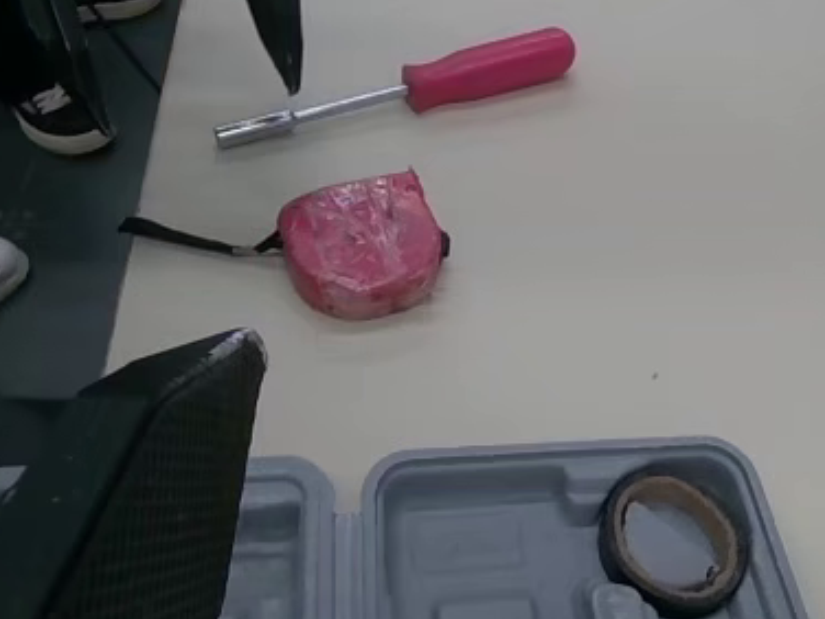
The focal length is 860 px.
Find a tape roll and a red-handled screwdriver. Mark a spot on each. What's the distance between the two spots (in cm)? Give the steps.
Tape roll: at (661, 488), depth: about 26.0 cm
Red-handled screwdriver: at (525, 60), depth: about 39.5 cm
Gap across the image: about 17.2 cm
Depth gap = 39.5 - 26.0 = 13.5 cm
Distance = sqrt(gap across the image^2 + depth gap^2) = sqrt(17.2^2 + 13.5^2) = 21.9 cm
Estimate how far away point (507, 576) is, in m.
0.248
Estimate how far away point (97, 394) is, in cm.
7.6
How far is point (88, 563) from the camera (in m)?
0.060
